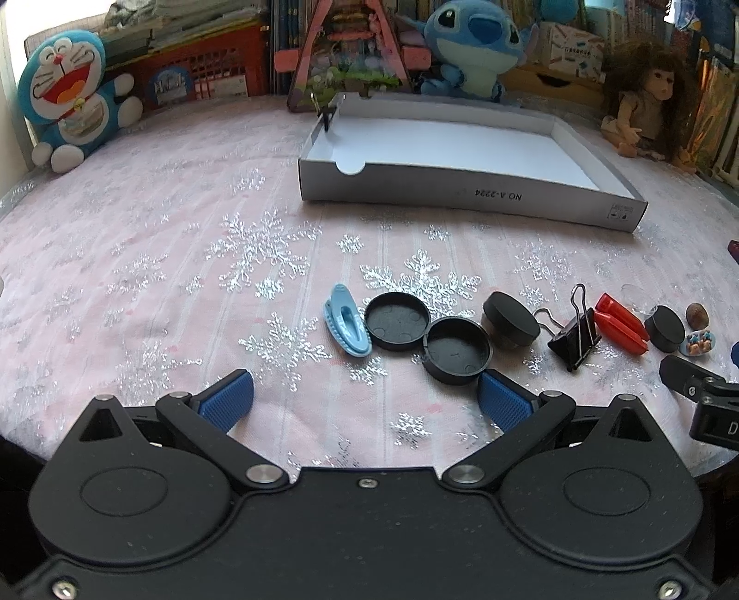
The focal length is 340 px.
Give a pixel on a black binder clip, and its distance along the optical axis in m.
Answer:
(575,339), 0.157 m

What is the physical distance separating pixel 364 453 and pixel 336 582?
98mm

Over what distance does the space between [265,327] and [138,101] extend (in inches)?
22.30

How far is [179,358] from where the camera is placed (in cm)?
15.9

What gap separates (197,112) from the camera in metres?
0.466

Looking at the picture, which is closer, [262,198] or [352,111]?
[262,198]

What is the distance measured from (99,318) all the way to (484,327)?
237 millimetres

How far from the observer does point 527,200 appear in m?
0.241

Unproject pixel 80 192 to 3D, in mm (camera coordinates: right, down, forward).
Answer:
(-362, -125, 306)

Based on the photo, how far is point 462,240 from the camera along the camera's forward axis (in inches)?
8.96

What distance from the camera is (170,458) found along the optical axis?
2.24 inches

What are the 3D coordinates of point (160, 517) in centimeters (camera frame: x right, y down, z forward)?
(-3.5, 3.8, 4.1)

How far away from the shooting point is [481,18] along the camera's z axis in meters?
0.338

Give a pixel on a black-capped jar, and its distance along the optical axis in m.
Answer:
[511, 319], 0.156 m

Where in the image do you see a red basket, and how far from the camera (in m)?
[199, 69], 0.458 m

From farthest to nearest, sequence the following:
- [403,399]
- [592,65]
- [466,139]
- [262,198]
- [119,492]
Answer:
[592,65] → [466,139] → [262,198] → [403,399] → [119,492]

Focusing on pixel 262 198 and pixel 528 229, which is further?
pixel 262 198

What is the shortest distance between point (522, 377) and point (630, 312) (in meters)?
0.100

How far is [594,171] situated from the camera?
1.011 ft

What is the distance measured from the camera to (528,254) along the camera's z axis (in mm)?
221

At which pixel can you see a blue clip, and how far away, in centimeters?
[348, 327], 16.7 centimeters

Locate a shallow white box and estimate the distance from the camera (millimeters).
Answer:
(471, 194), 242 millimeters
